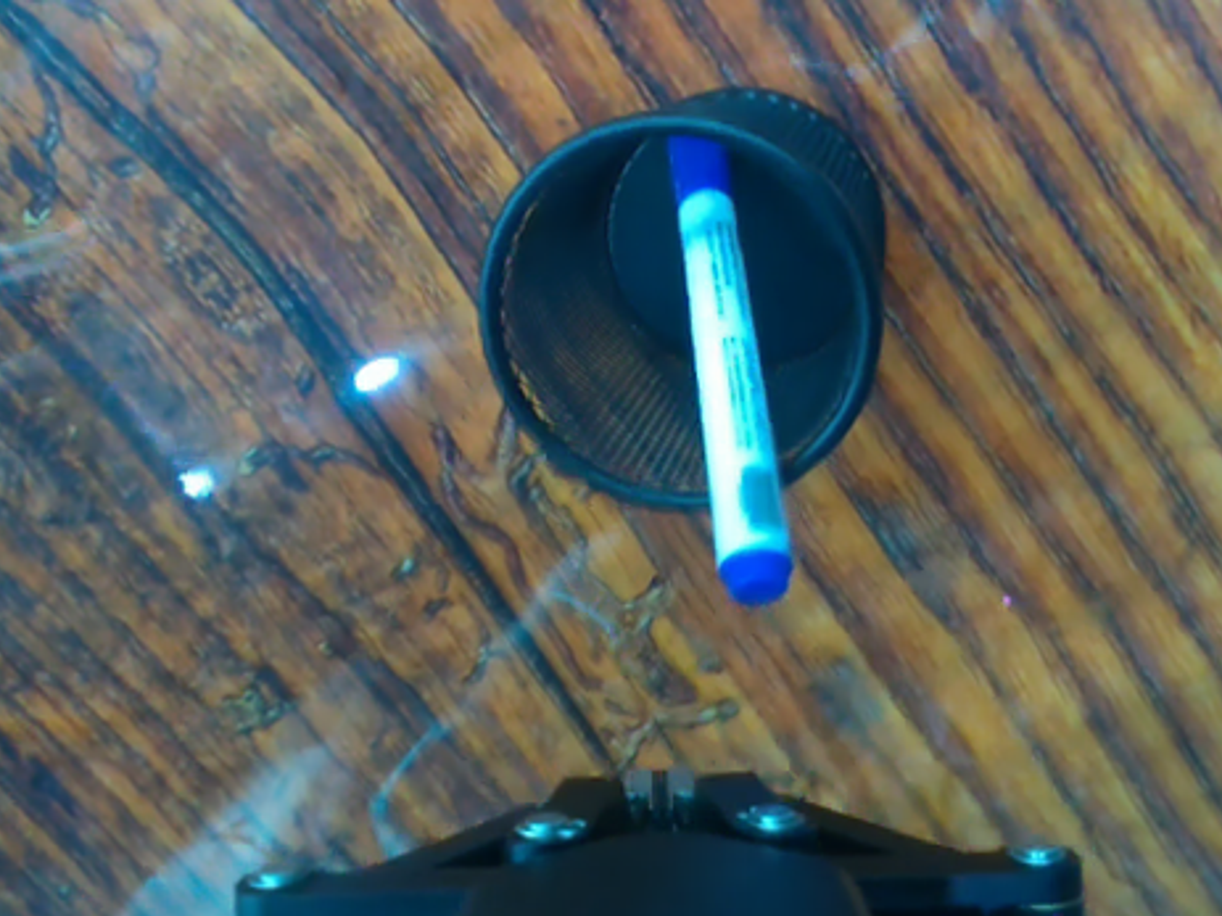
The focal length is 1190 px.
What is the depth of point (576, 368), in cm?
30.8
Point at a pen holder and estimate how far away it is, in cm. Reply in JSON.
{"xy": [581, 286], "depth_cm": 33.0}
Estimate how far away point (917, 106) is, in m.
0.325
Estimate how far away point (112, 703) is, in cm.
46.2
